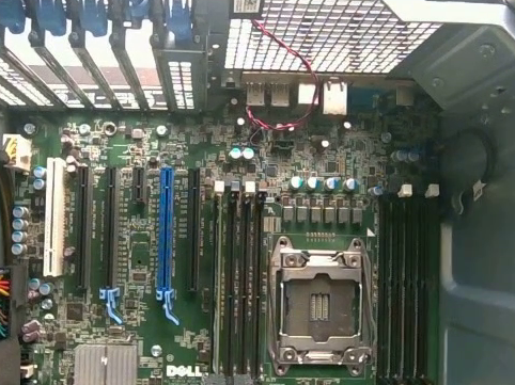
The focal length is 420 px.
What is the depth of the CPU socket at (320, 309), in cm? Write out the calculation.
Actual size ≈ 8.5 cm
Opposite edges: (320, 250), (320, 364)
Apparent size = 364 - 250 = 114 px
Distance = focal length * actual size / apparent size = 420 * 8.5 / 114 = 31.3 cm
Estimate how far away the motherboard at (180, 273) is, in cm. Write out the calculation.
Actual size ≈ 30.8 cm
Opposite edges: (30, 273), (437, 273)
Apparent size = 437 - 30 = 407 px
Distance = focal length * actual size / apparent size = 420 * 30.8 / 407 = 31.8 cm
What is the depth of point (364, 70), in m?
0.28
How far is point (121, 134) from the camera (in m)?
0.32
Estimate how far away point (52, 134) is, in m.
0.32
